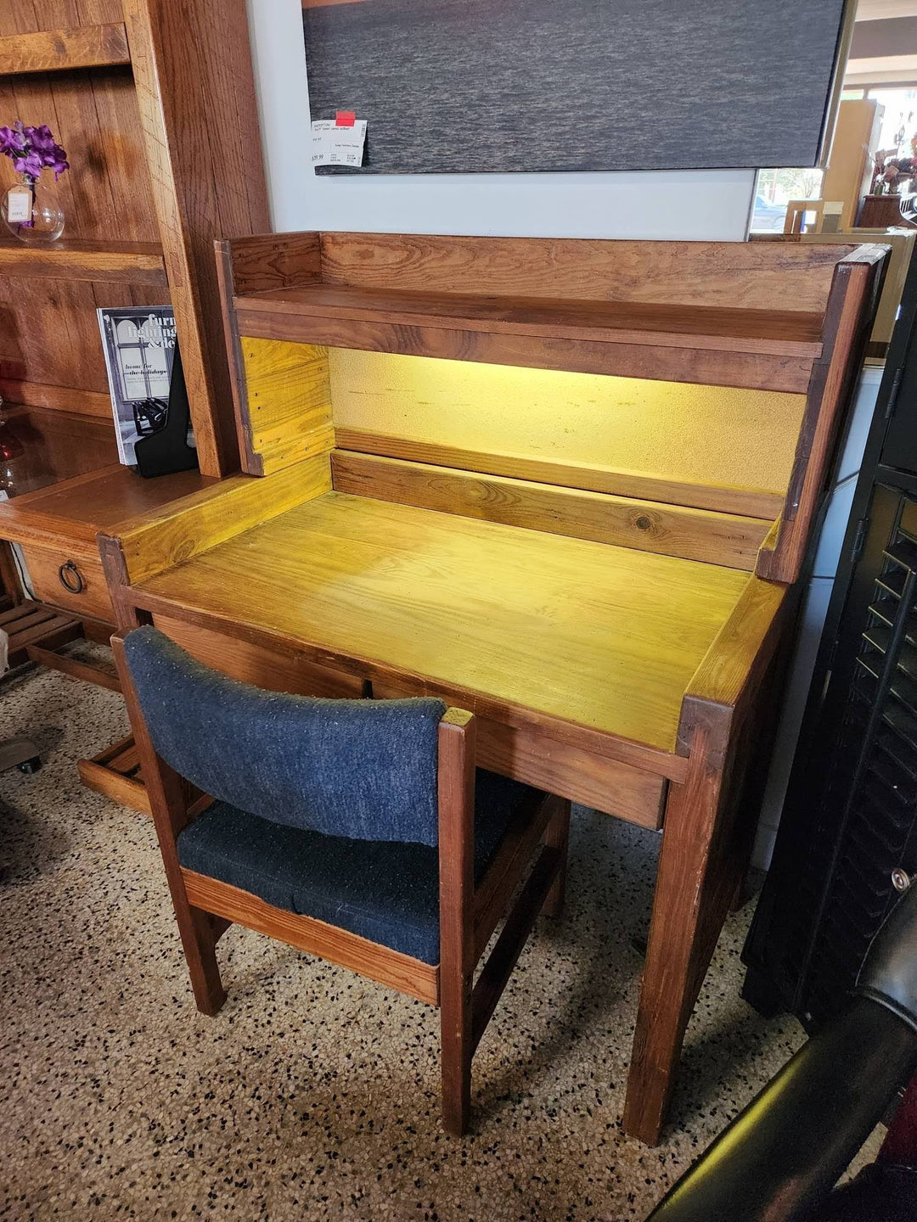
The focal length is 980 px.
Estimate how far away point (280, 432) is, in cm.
175.4
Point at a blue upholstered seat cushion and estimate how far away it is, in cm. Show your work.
Location: (345, 868)
Edges: (181, 863), (484, 871)
Size in pixels = √((484 - 181)² + (871 - 863)²) = 303 px
Actual size ≈ 41.8 cm
Distance = focal length · actual size / size in pixels = 980 · 41.8 / 303 = 135.2 cm
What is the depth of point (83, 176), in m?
1.987
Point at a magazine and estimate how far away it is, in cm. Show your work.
Location: (138, 371)
Edges: (135, 464), (139, 305)
Size in pixels = √((139 - 135)² + (464 - 305)²) = 159 px
Actual size ≈ 30.8 cm
Distance = focal length · actual size / size in pixels = 980 · 30.8 / 159 = 189.8 cm
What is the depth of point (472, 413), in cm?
175.8
